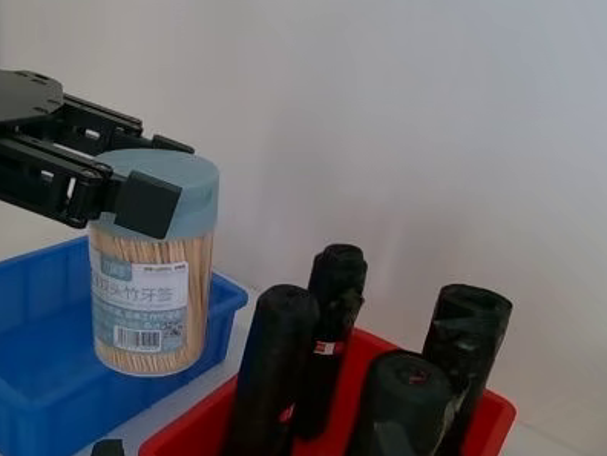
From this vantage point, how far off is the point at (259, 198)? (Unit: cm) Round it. Approximately 66 centimetres
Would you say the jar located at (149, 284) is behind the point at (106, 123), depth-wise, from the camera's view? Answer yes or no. No
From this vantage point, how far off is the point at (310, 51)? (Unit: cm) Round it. Approximately 59 centimetres
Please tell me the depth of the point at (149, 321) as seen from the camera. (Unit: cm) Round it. Approximately 22 centimetres
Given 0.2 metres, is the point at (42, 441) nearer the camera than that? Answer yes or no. No
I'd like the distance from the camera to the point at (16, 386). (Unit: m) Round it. Approximately 0.46 metres
